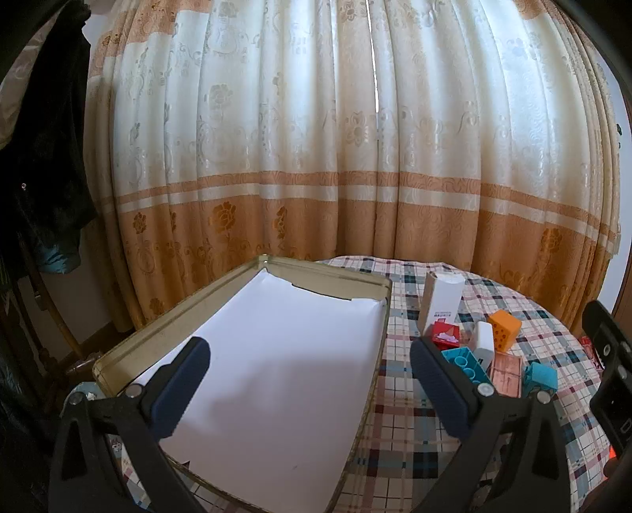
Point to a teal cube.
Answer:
(540, 377)

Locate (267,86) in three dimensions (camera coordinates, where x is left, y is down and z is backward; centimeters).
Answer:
(9.4, -41.7, -42.7)

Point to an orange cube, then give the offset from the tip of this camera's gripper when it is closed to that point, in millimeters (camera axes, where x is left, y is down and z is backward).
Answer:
[504,330], offset (-225, 34, -74)

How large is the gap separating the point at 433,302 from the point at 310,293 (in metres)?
0.169

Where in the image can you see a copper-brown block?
[508, 373]

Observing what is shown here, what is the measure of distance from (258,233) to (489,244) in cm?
60.7

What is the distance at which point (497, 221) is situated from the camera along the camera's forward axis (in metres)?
0.416

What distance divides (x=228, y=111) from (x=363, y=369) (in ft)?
2.173

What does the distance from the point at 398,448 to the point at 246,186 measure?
0.657 metres

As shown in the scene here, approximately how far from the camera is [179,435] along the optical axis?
0.135m

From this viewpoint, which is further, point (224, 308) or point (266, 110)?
point (266, 110)

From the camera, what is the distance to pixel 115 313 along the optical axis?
0.948 metres

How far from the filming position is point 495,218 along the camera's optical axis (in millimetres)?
418

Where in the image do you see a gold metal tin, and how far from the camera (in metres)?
(348, 276), 0.324 metres

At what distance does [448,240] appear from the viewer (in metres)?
0.459

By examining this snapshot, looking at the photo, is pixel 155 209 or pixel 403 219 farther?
pixel 155 209

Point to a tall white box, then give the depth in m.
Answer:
[441, 302], 0.247 m

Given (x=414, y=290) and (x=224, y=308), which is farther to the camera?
(x=414, y=290)

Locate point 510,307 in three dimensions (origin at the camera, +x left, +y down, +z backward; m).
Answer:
(-0.327, 0.060, -0.288)

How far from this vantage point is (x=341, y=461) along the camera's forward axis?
0.128 meters

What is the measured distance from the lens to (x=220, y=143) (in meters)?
0.548

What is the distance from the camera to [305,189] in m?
0.578

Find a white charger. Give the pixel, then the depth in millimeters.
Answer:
(484, 343), 187 millimeters
